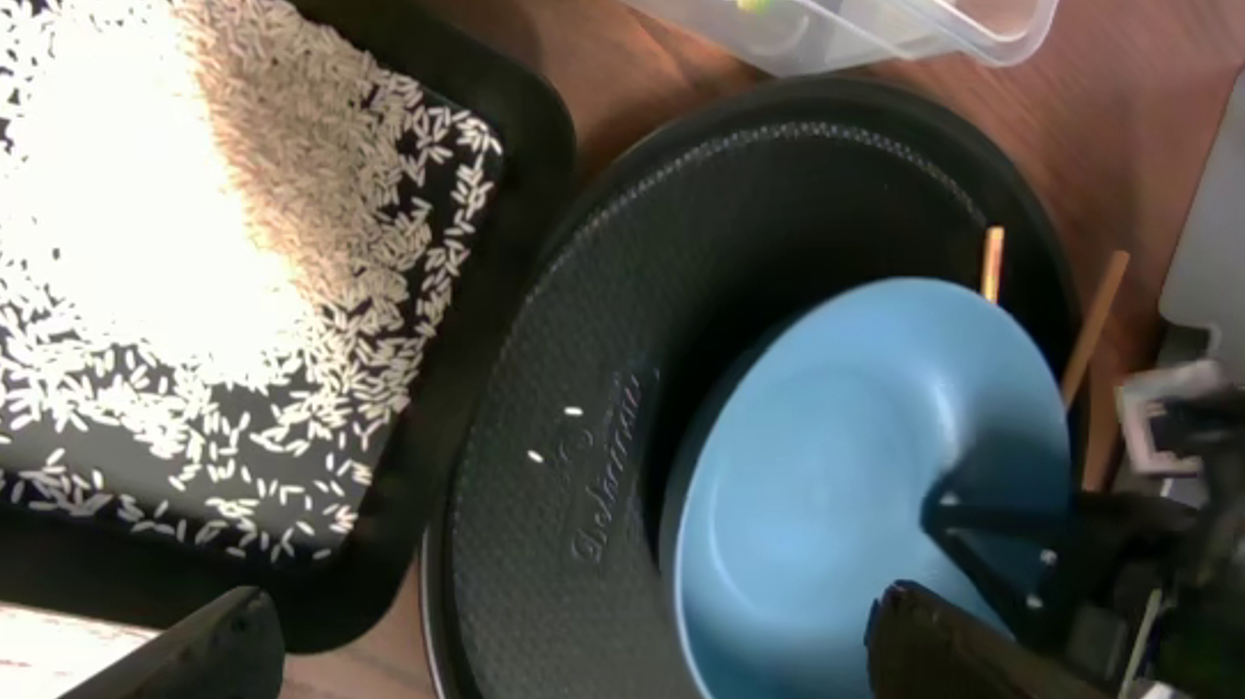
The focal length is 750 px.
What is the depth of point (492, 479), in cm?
27.8
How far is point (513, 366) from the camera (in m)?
0.274
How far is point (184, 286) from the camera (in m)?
0.226
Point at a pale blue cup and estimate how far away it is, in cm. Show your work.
Location: (896, 401)
Edge pixels: (702, 692), (1018, 324)
Size in the image = sqrt((1018 - 702)^2 + (692 - 324)^2) = 485 px
True size: about 20.5 cm
Depth = focal length * true size / size in the image = 750 * 20.5 / 485 = 31.7 cm
